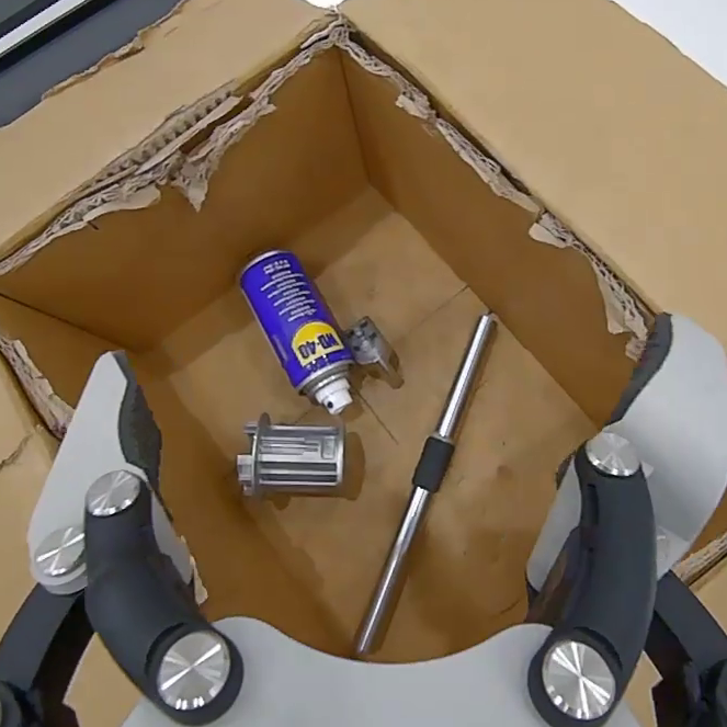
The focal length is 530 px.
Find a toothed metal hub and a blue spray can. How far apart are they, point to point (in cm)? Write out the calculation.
Toothed metal hub: pixel (295, 459), depth: about 32.2 cm
Blue spray can: pixel (298, 336), depth: about 34.8 cm
Difference in the image plane: about 7.4 cm
Depth difference = 34.8 - 32.2 = 2.6 cm
Straight-line distance = sqrt(difference in the image plane^2 + depth difference^2) = sqrt(7.4^2 + 2.6^2) = 7.8 cm
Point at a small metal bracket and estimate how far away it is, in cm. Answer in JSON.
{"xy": [372, 349], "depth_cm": 36.3}
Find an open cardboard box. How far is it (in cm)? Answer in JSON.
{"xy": [688, 115], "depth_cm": 23.9}
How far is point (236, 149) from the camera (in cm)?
30.8
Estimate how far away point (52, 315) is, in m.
0.319
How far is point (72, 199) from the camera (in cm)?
27.5
